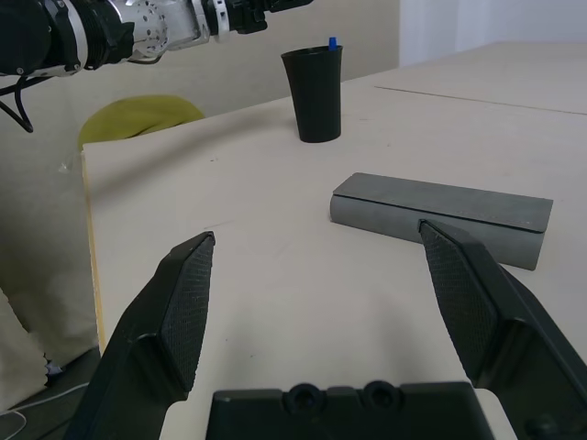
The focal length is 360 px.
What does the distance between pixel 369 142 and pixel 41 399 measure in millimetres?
1147

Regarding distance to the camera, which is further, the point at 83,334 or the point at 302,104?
the point at 83,334

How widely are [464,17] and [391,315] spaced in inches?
42.98

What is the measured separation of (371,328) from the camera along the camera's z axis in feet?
0.710

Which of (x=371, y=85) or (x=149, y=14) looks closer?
(x=149, y=14)

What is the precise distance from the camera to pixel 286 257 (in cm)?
29.0

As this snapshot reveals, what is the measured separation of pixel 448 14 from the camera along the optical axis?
103.7cm

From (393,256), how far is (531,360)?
0.195m

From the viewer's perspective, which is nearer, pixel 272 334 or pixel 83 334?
pixel 272 334

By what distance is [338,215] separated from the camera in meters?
0.306

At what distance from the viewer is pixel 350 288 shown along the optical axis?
0.249 metres

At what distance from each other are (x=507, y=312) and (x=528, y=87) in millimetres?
648

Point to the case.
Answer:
(440, 215)

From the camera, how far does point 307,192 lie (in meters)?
0.376

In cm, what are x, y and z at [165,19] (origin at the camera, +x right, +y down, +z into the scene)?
(-13.2, -21.3, 38.1)

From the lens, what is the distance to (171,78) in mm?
936

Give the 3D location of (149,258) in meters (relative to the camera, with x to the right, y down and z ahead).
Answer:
(-0.118, 0.034, 0.305)

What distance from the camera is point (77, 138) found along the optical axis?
2.924 feet
